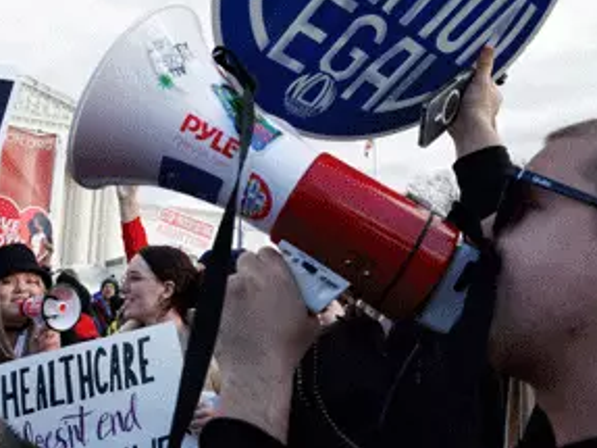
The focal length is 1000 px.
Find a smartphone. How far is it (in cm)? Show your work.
Pixel: (442, 109)
Edge pixels: (419, 144), (469, 69)
Size in the image = √((469 - 419)² + (144 - 69)²) = 90 px
True size ≈ 9.6 cm
Depth = focal length · true size / size in the image = 1000 · 9.6 / 90 = 106.7 cm
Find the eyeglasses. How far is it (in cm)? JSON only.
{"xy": [558, 188], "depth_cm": 79.7}
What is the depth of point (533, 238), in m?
0.798
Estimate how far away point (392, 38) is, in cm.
103.7
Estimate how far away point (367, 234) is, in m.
0.886
